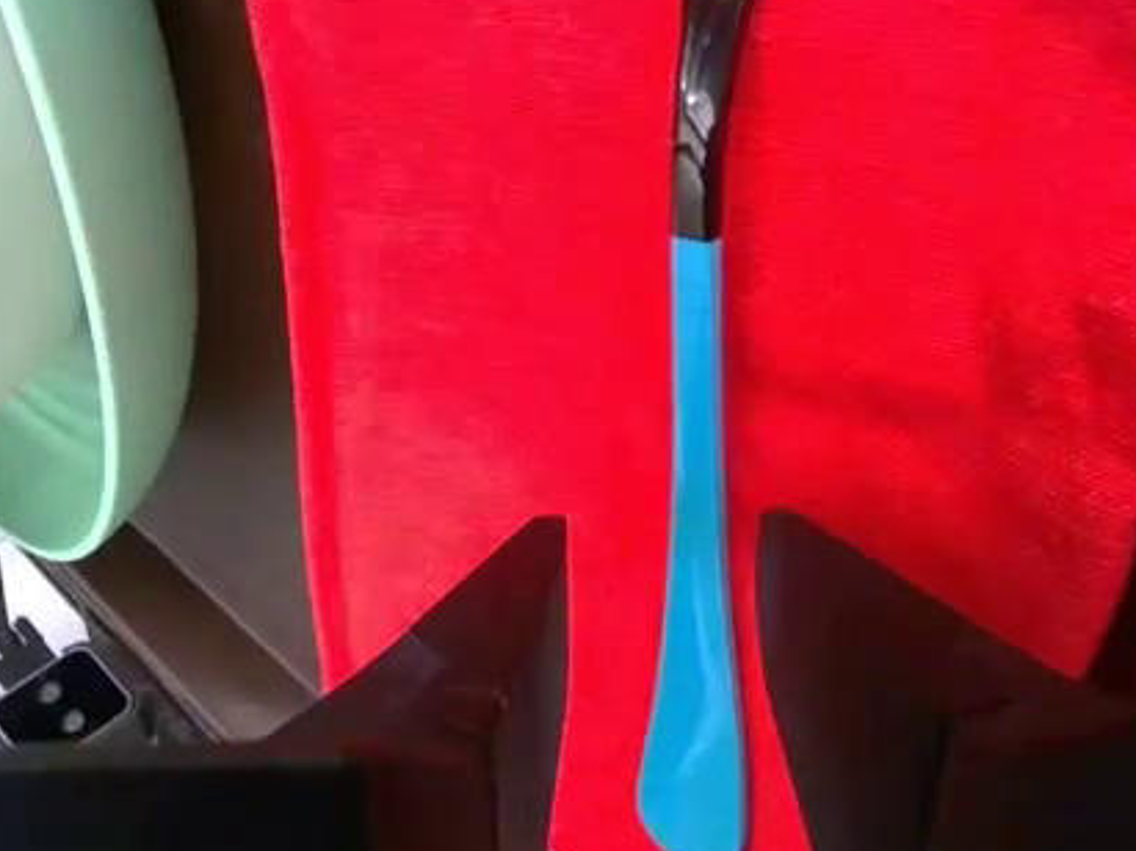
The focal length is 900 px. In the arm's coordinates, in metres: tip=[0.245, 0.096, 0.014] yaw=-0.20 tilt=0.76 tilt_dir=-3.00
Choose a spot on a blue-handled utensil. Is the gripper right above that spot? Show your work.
Blue-handled utensil: pixel (692, 584)
Going straight down, the gripper lands at: (699, 509)
Error right in the image: about 0.002 m
Error up in the image: about -0.013 m
Image right, in the arm's axes = (cos(yaw), sin(yaw)) = (cos(-0.20), sin(-0.20)) = (0.980, -0.199)
Image up, in the arm's axes = (-sin(yaw), cos(yaw)) = (0.199, 0.980)
Move = error right * image right + error up * image up = 0.002 * (0.980, -0.199) + (-0.013) * (0.199, 0.980) = (-0.001, -0.013) m
Target = tip + move = (0.245, 0.096) + (-0.001, -0.013) = (0.244, 0.083) m
Length of the move = sqrt((-0.001)^2 + (-0.013)^2) = 0.013 m
Lined up (within 0.02 m)? 0.013 < 0.02, so yes
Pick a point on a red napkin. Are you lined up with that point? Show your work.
Red napkin: pixel (474, 225)
Going straight down, the gripper lands at: (699, 509)
Error right in the image: about -0.039 m
Error up in the image: about 0.028 m
Image right, in the arm's axes = (cos(yaw), sin(yaw)) = (cos(-0.20), sin(-0.20)) = (0.980, -0.199)
Image up, in the arm's axes = (-sin(yaw), cos(yaw)) = (0.199, 0.980)
Move = error right * image right + error up * image up = -0.039 * (0.980, -0.199) + 0.028 * (0.199, 0.980) = (-0.033, 0.035) m
Target = tip + move = (0.245, 0.096) + (-0.033, 0.035) = (0.212, 0.131) m
Length of the move = sqrt((-0.033)^2 + 0.035^2) = 0.048 m
Lined up (within 0.02 m)? 0.048 >= 0.02, so no
